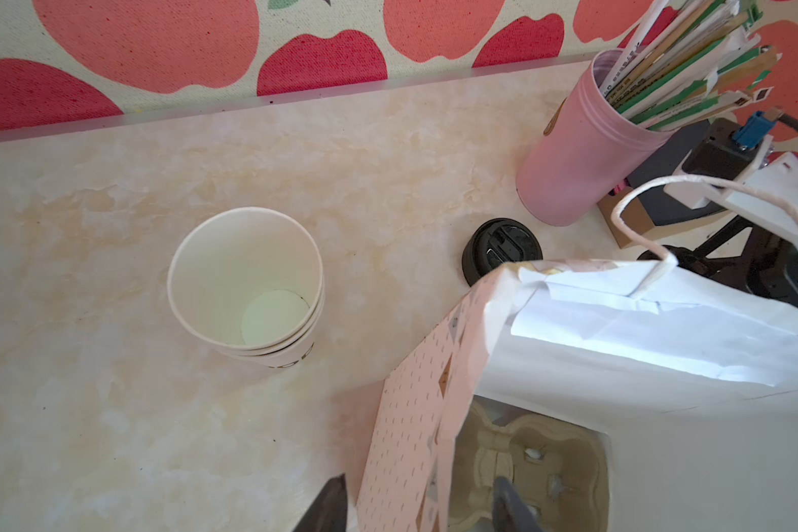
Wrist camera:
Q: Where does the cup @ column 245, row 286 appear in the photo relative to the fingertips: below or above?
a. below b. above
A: b
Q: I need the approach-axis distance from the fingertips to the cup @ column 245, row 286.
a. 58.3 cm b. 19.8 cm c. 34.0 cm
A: b
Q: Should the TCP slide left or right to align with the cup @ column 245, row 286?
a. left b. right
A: a
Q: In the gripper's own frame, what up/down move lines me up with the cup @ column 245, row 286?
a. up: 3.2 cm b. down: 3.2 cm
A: b
